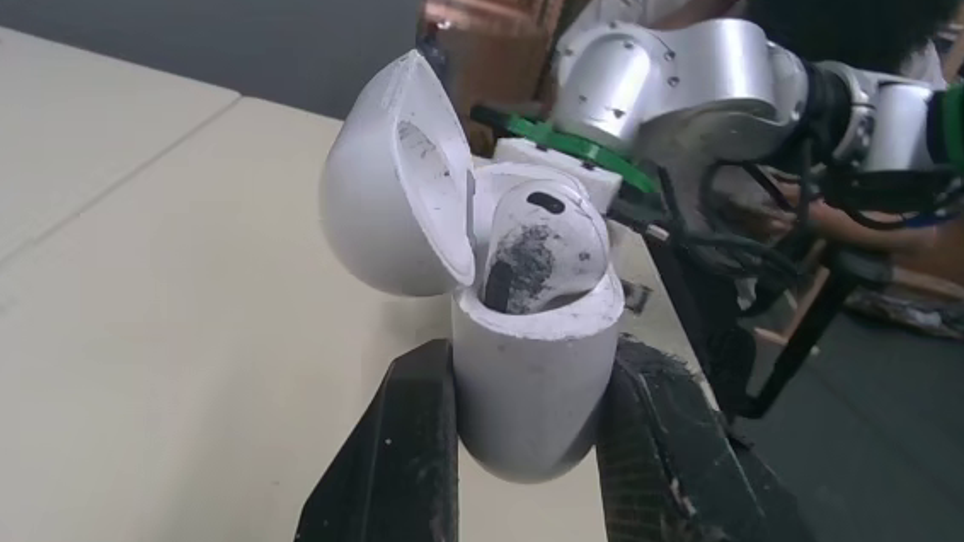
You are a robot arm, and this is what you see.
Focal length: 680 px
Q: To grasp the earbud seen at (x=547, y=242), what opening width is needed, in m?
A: 0.013 m.
